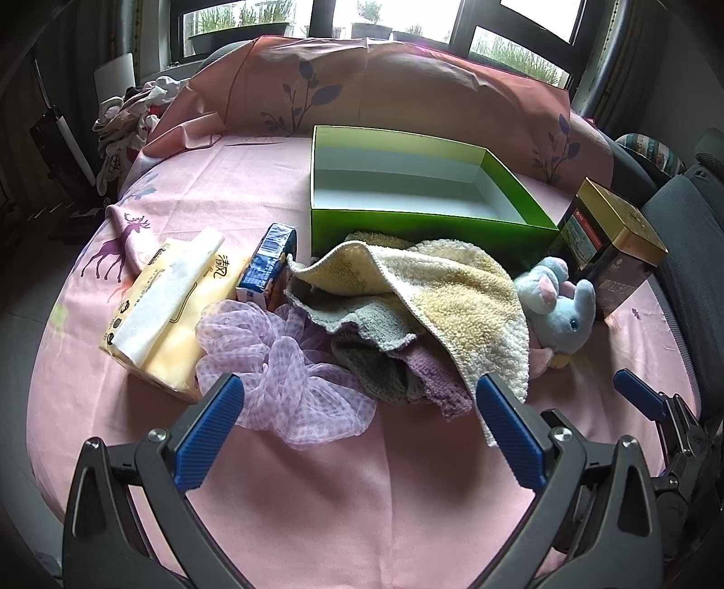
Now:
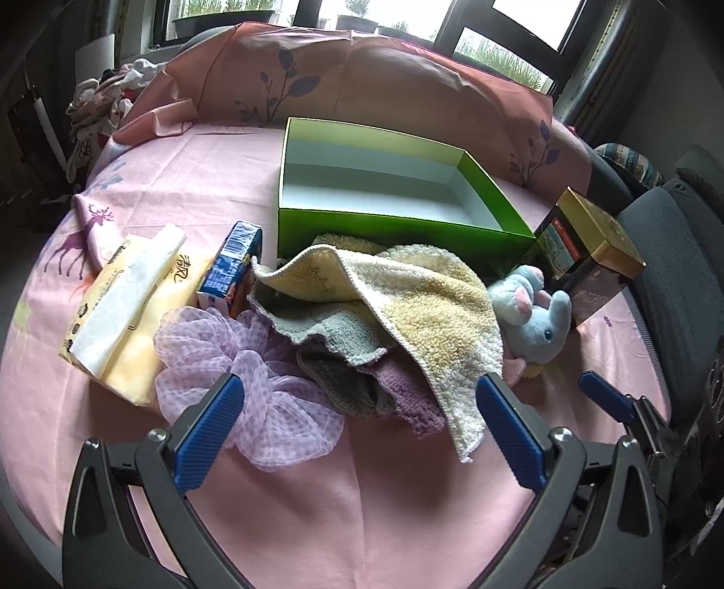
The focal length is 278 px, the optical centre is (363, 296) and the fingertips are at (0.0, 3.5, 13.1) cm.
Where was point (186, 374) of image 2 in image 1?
[225, 360]
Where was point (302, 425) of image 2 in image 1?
[336, 406]
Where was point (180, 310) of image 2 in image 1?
[221, 303]
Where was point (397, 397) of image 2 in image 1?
[426, 380]
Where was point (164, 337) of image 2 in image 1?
[206, 325]
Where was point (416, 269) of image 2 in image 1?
[443, 260]
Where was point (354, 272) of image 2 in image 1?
[384, 266]
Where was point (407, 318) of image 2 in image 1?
[434, 306]
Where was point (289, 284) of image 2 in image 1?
[324, 278]
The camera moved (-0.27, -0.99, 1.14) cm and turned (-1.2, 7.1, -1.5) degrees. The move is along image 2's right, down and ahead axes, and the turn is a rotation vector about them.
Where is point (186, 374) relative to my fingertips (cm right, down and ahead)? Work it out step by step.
In image 1: (225, 360)
Lens distortion: too large to triangulate
Depth by eye ≈ 11.7 cm
Right of the camera ≈ -9.0 cm
Down from the camera ≈ 3.9 cm
From the fingertips = (right, down, depth) - fingertips = (-9.0, 3.9, 11.7) - (0.0, 3.5, 13.1) = (-9.0, 0.4, -1.4) cm
Would the fingertips close on that exact spot? no
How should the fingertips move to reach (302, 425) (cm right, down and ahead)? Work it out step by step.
In image 1: (336, 406)
Lens distortion: too large to triangulate
Depth by eye ≈ 12.7 cm
Right of the camera ≈ -3.0 cm
Down from the camera ≈ 6.5 cm
From the fingertips = (right, down, depth) - fingertips = (-3.0, 6.5, 12.7) - (0.0, 3.5, 13.1) = (-3.0, 3.0, -0.4) cm
Would the fingertips close on that exact spot? no
